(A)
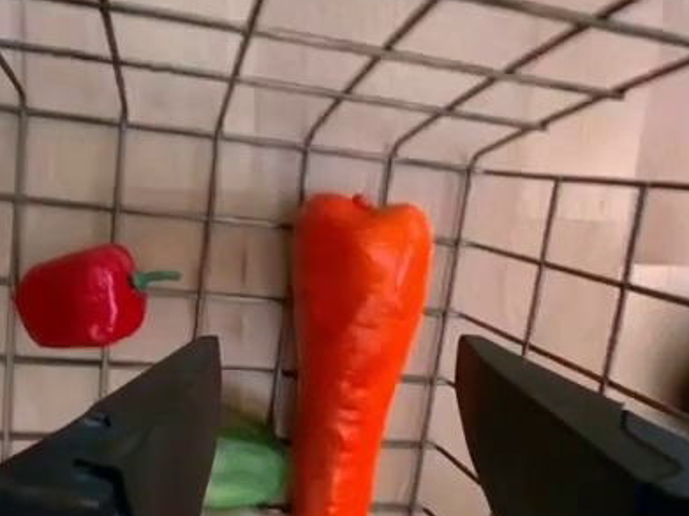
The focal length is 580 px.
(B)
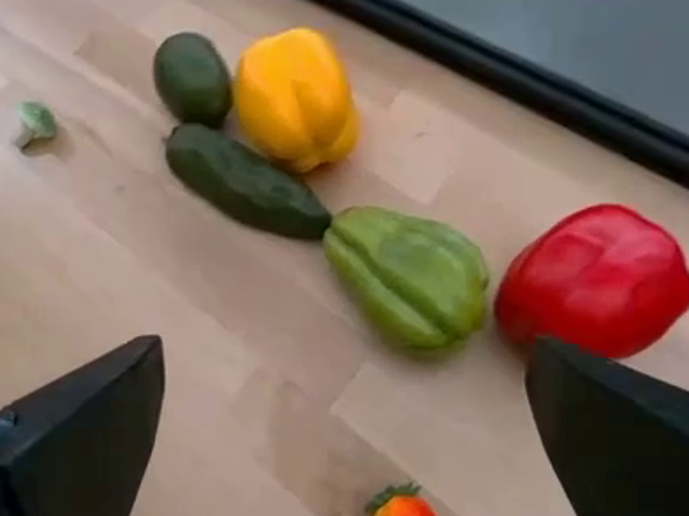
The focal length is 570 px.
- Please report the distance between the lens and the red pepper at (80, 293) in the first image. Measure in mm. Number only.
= 162
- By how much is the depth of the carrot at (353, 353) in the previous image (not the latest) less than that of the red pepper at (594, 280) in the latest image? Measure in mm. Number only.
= 104
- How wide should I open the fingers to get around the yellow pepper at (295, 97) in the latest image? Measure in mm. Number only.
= 73
